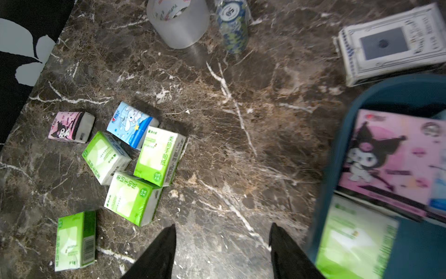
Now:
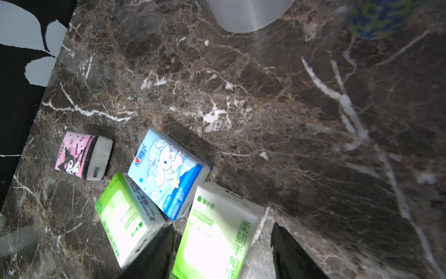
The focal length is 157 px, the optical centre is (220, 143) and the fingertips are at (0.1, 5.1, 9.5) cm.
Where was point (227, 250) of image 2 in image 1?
[162, 151]
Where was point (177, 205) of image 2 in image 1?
[137, 139]
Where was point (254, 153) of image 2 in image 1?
[183, 111]
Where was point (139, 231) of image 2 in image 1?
[113, 159]
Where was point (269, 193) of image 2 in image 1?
[189, 130]
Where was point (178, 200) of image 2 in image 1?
[138, 136]
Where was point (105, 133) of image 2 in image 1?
[89, 112]
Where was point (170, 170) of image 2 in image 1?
[134, 121]
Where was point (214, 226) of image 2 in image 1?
[156, 142]
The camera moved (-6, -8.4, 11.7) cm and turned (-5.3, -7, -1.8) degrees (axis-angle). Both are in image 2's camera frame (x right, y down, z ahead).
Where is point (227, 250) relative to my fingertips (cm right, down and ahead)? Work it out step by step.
In image 1: (162, 151)
Lens distortion: small
With the camera's turn undone = (162, 151) rotated by (5.3, 7, 1.8) degrees = (183, 135)
Disparity in y = 135 − 250 = -115 px
Pixels from centre = 135 − 143 = -8 px
Depth = (focal length × move down − pixels from centre × move ahead) / disparity = (157 × (-8.4) − (-8) × 11.7) / (-115) = (-1318.8 − (-93.6)) / (-115) = -1225.2 / (-115) = 10.7 cm
Right of the camera ≈ 0.5 cm
Down from the camera ≈ 6.8 cm
From the fingertips = (right, down, depth) − fingertips = (0.5, 6.8, 10.7) − (0.1, 5.1, 9.5) = (0.4, 1.7, 1.2) cm
Would closing now pinch that exact spot? no
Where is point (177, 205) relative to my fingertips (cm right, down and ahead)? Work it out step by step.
In image 1: (137, 139)
Lens distortion: small
With the camera's turn undone = (137, 139) rotated by (5.3, 7, 1.8) degrees = (160, 123)
Disparity in y = 123 − 205 = -82 px
Pixels from centre = 123 − 143 = -20 px
Depth = (focal length × move down − pixels from centre × move ahead) / disparity = (157 × (-8.4) − (-20) × 11.7) / (-82) = (-1318.8 − (-234)) / (-82) = -1084.8 / (-82) = 13.2 cm
Right of the camera ≈ -3.7 cm
Down from the camera ≈ 5.0 cm
From the fingertips = (right, down, depth) − fingertips = (-3.7, 5.0, 13.2) − (0.1, 5.1, 9.5) = (-3.8, -0.1, 3.7) cm
Would closing now pinch that exact spot? no
